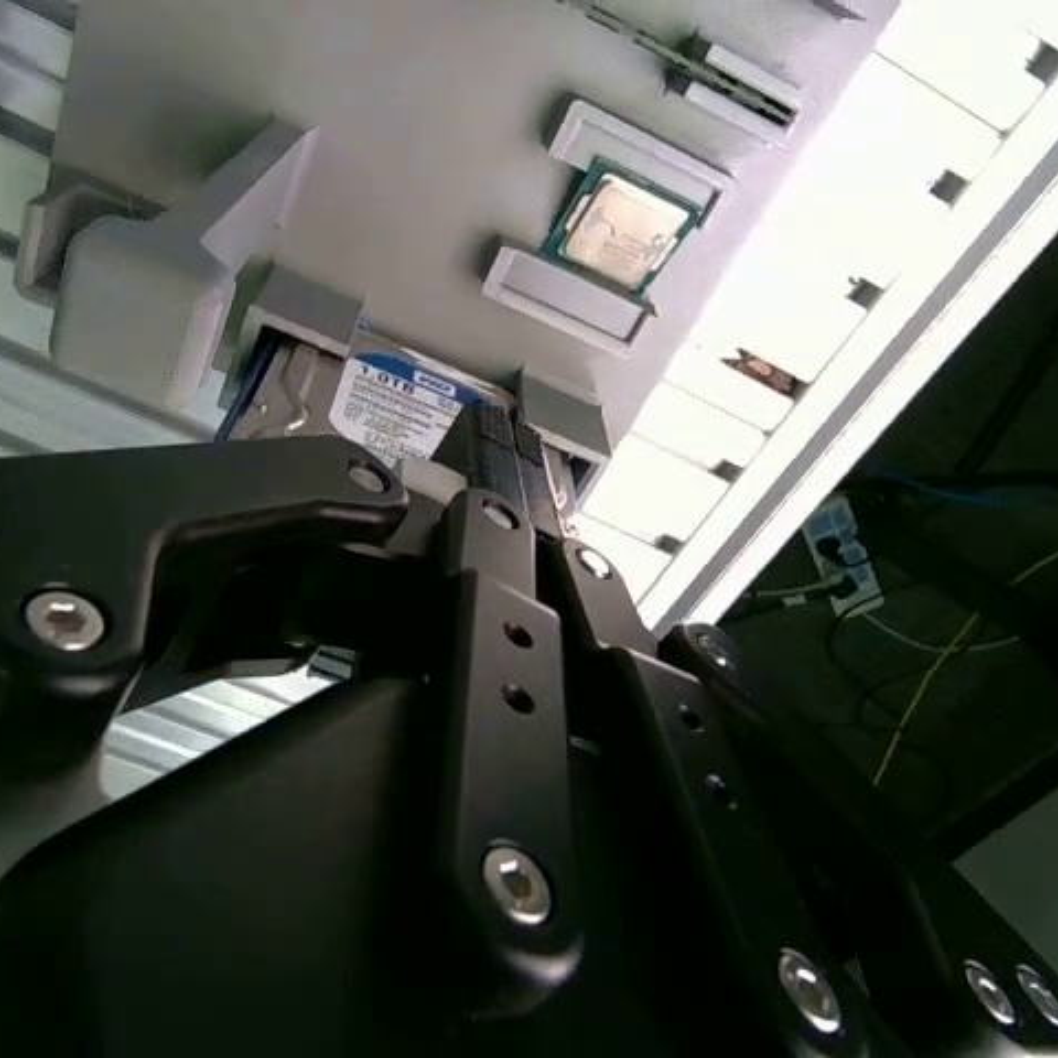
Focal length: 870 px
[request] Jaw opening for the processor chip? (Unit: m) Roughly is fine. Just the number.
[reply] 0.03
